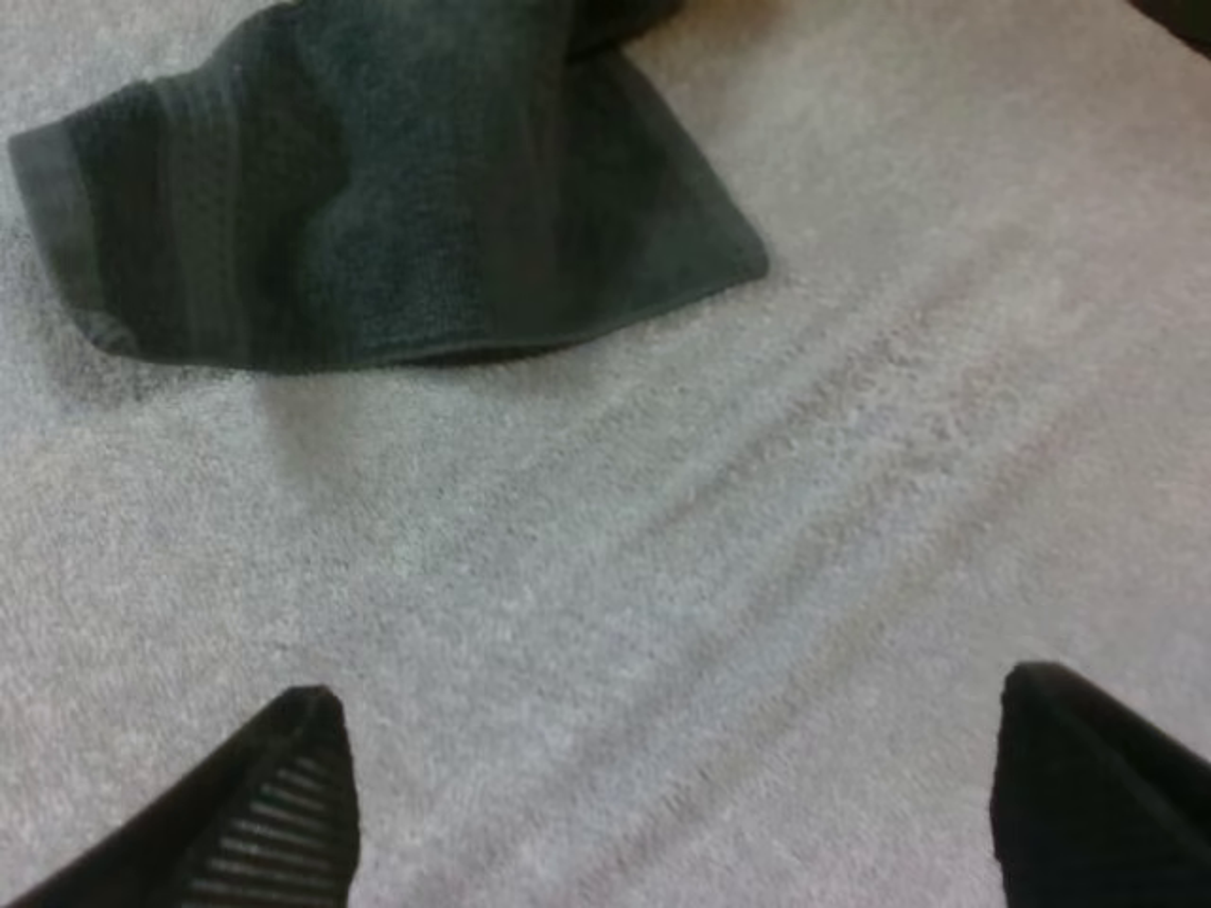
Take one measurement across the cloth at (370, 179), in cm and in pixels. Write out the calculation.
Real size ≈ 24.6 cm
Endpoints: (28, 210), (697, 151)
Apparent size = sqrt((697 - 28)^2 + (210 - 151)^2) = 672 px
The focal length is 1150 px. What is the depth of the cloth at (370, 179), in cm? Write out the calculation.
Depth = focal length * real size / apparent size = 1150 * 24.6 / 672 = 42.1 cm
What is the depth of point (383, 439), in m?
0.373
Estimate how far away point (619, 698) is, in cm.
34.4
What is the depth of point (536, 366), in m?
0.400
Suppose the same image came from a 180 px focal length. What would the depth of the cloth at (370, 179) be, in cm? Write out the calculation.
Depth = focal length * real size / apparent size = 180 * 24.6 / 672 = 6.6 cm
